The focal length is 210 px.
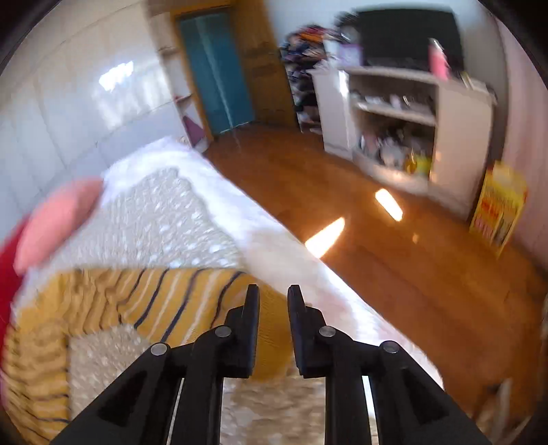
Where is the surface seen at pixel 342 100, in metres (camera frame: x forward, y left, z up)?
(1.059, -0.447, 0.836)

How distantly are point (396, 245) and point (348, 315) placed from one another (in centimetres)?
79.8

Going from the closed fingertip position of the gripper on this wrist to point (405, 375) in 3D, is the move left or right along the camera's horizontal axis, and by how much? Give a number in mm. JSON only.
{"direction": "right", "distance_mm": 46}

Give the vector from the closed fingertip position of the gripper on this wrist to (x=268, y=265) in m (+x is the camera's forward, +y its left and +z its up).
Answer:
(0.099, 0.003, 0.004)

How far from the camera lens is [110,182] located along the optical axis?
0.73 meters

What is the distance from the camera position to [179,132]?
1753mm

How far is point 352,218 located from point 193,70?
2.77m

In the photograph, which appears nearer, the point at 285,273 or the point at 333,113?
the point at 285,273

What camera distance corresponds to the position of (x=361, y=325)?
16.1 cm

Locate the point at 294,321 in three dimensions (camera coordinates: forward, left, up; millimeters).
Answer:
(86, -10, -38)

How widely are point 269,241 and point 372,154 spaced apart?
1241 millimetres

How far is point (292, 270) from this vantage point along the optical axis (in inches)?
8.67

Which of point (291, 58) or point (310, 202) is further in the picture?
point (291, 58)

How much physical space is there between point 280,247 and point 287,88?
2331 millimetres

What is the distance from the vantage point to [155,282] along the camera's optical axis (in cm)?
23.7

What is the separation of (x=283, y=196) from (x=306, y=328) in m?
1.21

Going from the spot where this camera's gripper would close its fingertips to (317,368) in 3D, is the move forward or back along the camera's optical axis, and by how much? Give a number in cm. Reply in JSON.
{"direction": "back", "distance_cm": 6.7}

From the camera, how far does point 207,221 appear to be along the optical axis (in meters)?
0.30

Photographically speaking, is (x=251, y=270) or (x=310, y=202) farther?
(x=310, y=202)

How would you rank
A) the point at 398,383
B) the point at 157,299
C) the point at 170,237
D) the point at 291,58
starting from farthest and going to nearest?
the point at 291,58 → the point at 170,237 → the point at 157,299 → the point at 398,383

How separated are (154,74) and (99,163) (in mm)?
991

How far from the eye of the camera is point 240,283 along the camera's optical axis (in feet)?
0.69

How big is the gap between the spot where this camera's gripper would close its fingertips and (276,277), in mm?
87

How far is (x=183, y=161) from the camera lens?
59.1 centimetres

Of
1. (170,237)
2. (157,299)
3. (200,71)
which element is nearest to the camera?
(157,299)

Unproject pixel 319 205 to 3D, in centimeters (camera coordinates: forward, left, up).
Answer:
(111.7, -26.6, 16.3)

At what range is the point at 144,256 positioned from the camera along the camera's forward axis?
280mm
